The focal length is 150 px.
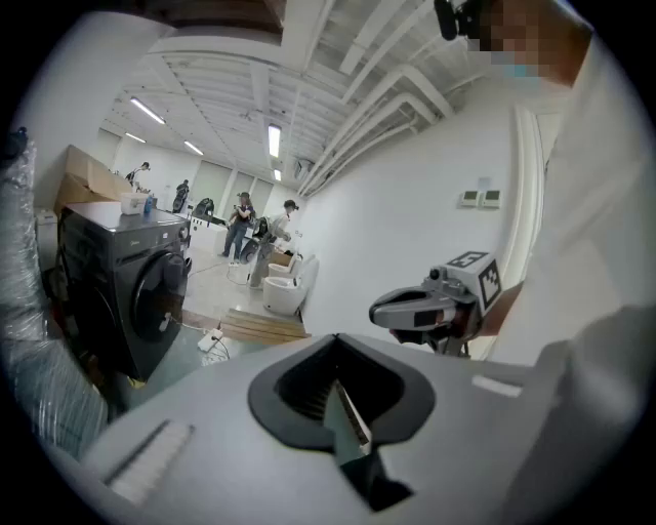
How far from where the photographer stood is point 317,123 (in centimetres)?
186.6

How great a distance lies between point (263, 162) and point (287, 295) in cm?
412.7

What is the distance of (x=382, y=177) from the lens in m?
1.444

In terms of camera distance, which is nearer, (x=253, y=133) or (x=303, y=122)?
(x=303, y=122)

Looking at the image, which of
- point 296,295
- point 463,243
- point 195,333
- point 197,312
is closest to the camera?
point 463,243

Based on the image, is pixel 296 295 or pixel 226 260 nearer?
pixel 296 295

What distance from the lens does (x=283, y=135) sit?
2.367 m

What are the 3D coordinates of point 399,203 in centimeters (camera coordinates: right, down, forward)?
(54.1, -44.1, 113.7)

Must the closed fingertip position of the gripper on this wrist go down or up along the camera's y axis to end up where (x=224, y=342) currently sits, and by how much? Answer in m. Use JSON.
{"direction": "down", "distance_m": 0.610}

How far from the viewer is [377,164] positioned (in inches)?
63.50

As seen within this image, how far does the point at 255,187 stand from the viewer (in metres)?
4.379

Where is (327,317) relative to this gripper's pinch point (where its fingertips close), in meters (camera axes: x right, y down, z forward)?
(-0.049, 0.581, 1.500)

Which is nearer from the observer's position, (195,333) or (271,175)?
(195,333)

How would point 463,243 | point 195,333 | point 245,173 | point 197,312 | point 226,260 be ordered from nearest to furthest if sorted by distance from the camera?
point 463,243 → point 195,333 → point 197,312 → point 226,260 → point 245,173

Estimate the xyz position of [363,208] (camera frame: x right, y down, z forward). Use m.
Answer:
(0.352, -0.551, 1.632)

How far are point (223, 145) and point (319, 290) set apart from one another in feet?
15.207

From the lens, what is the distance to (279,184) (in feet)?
14.925

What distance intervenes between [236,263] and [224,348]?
2768 millimetres

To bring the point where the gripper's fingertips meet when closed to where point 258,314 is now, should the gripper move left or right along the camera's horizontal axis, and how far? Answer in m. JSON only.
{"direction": "left", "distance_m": 1.012}

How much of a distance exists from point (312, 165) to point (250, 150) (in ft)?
5.866

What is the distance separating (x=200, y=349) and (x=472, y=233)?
175.3 cm

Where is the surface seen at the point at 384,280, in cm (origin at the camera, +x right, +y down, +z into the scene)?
(38.1, 15.4, 106.0)

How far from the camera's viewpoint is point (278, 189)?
4.589 m

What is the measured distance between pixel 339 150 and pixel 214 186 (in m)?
4.324

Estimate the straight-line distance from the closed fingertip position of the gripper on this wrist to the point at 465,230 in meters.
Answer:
0.853

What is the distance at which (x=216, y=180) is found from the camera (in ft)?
12.820

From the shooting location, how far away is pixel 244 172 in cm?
410.7
